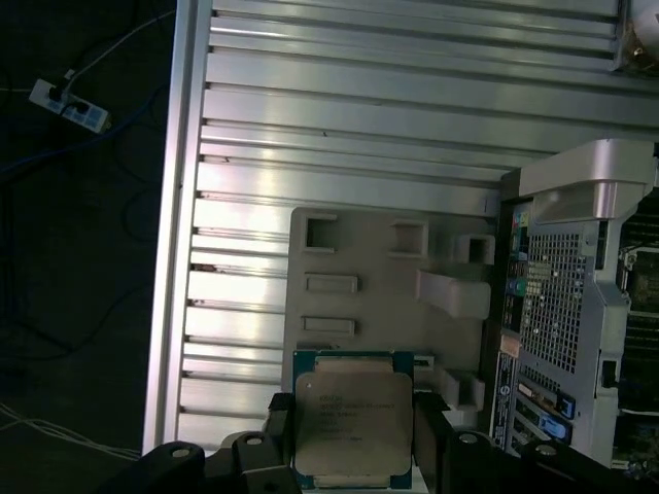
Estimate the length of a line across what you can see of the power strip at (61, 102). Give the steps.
Real size ~ 24.5 cm
Endpoints: (33, 89), (110, 125)
Size in the image = sqrt((110 - 33)**2 + (125 - 89)**2) = 85 px
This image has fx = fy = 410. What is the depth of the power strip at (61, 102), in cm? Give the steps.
Distance from the camera = focal length * real size / size in the image = 410 * 24.5 / 85 = 118.2 cm
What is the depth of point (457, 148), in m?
0.454
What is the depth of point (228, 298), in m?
0.448
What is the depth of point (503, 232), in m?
0.437
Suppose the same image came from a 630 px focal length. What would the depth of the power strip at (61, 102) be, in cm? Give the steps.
Distance from the camera = focal length * real size / size in the image = 630 * 24.5 / 85 = 181.6 cm
